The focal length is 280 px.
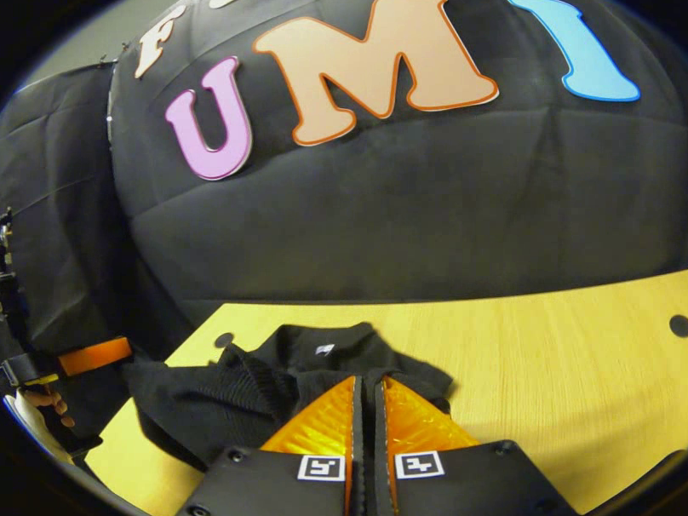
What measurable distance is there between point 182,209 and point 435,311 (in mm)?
660

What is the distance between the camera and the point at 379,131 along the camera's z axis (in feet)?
1.330

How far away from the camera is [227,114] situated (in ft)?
1.504

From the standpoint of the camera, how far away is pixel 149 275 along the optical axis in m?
0.875

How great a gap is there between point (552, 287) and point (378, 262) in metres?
0.355

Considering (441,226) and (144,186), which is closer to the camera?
(441,226)

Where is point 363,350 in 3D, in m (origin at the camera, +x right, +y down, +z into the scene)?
(0.028, 0.153, 0.393)

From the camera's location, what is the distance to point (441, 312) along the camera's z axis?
18.33 inches

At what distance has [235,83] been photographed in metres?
0.417

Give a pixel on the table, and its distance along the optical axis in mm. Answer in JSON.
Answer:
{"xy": [571, 392], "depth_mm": 228}

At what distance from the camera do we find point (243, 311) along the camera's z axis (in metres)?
0.658

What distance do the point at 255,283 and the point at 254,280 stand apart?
1.1 centimetres

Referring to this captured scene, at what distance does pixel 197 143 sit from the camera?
0.520 meters

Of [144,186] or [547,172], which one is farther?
[144,186]

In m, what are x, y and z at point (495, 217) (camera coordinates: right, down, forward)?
(0.249, -0.082, 0.416)

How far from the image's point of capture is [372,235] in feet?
1.677

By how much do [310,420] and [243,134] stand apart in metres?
0.551
